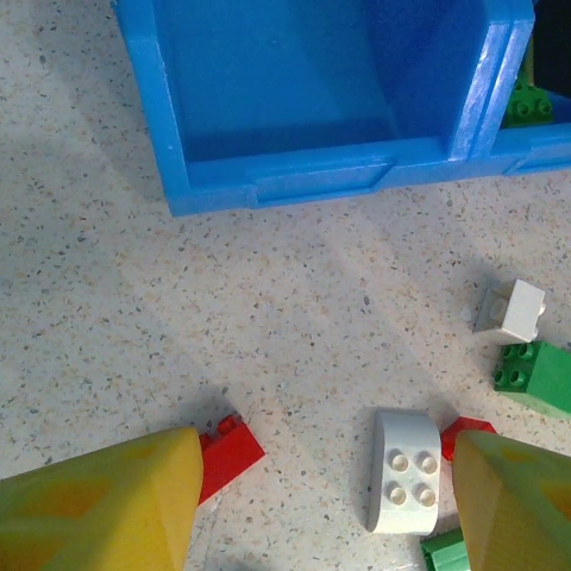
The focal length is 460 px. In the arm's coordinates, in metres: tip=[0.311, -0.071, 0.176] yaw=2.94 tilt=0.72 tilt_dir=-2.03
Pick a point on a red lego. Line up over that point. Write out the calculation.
Red lego: pixel (233, 451)
Going straight down, the gripper lands at: (263, 412)
Error right in the image ≈ -0.015 m
Error up in the image ≈ -0.015 m
Image right, in the arm's axes = (cos(yaw), sin(yaw)) = (cos(2.94), sin(2.94)) = (-0.980, 0.200)
Image up, in the arm's axes = (-sin(yaw), cos(yaw)) = (-0.200, -0.980)
Move = error right · image right + error up · image up = -0.015 · (-0.980, 0.200) + (-0.015) · (-0.200, -0.980) = (0.018, 0.012) m
Goal = tip + move = (0.311, -0.071) + (0.018, 0.012) = (0.329, -0.059) m
Length of the move = √(0.018² + 0.012²) = 0.022 m
Lined up already (within 0.02 m)? 0.022 ≥ 0.02, so no
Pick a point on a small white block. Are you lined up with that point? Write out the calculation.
Small white block: pixel (406, 445)
Going straight down, the gripper lands at: (263, 412)
Error right in the image ≈ 0.074 m
Error up in the image ≈ -0.017 m
Image right, in the arm's axes = (cos(yaw), sin(yaw)) = (cos(2.94), sin(2.94)) = (-0.980, 0.200)
Image up, in the arm's axes = (-sin(yaw), cos(yaw)) = (-0.200, -0.980)
Move = error right · image right + error up · image up = 0.074 · (-0.980, 0.200) + (-0.017) · (-0.200, -0.980) = (-0.069, 0.031) m
Goal = tip + move = (0.311, -0.071) + (-0.069, 0.031) = (0.242, -0.040) m
Length of the move = √((-0.069)² + 0.031²) = 0.076 m
Lined up (within 0.02 m)? 0.076 ≥ 0.02, so no
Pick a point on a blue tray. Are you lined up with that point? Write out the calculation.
Blue tray: pixel (281, 101)
Going straight down, the gripper lands at: (263, 412)
Error right in the image ≈ 0.005 m
Error up in the image ≈ 0.185 m
Image right, in the arm's axes = (cos(yaw), sin(yaw)) = (cos(2.94), sin(2.94)) = (-0.980, 0.200)
Image up, in the arm's axes = (-sin(yaw), cos(yaw)) = (-0.200, -0.980)
Move = error right · image right + error up · image up = 0.005 · (-0.980, 0.200) + 0.185 · (-0.200, -0.980) = (-0.042, -0.180) m
Goal = tip + move = (0.311, -0.071) + (-0.042, -0.180) = (0.269, -0.251) m
Length of the move = √((-0.042)² + (-0.180)²) = 0.185 m
Lined up (within 0.02 m)? 0.185 ≥ 0.02, so no
